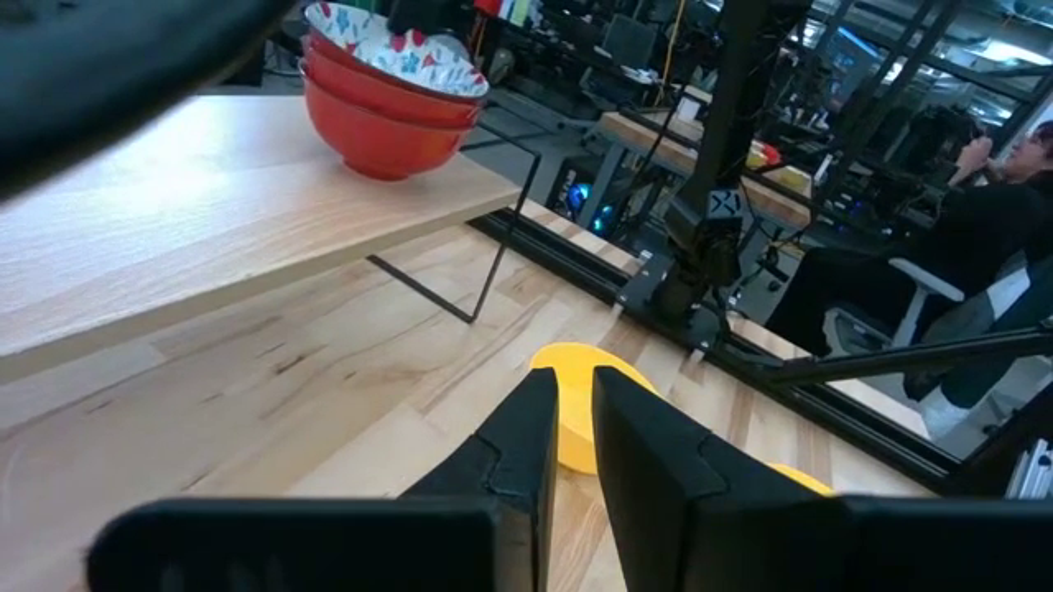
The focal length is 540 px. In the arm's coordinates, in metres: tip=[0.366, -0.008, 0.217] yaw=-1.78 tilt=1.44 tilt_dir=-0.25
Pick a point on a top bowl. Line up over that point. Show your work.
Top bowl: pixel (407, 56)
Going straight down, the gripper lands: below the picture
Offset right in the picture ≈ -0.109 m
Offset up in the picture ≈ 0.324 m
Picture right, in the arm's axes = (cos(yaw), sin(yaw)) = (cos(-1.78), sin(-1.78)) = (-0.208, -0.978)
Picture up, in the arm's axes = (-sin(yaw), cos(yaw)) = (0.978, -0.208)
Move = offset right * picture right + offset up * picture up = -0.109 * (-0.208, -0.978) + 0.324 * (0.978, -0.208) = (0.340, 0.039) m
New position = tip + move = (0.366, -0.008) + (0.340, 0.039) = (0.706, 0.031) m
Distance to move = sqrt(0.340^2 + 0.039^2) = 0.342 m
Lined up already (within 0.02 m)? 0.342 >= 0.02, so no
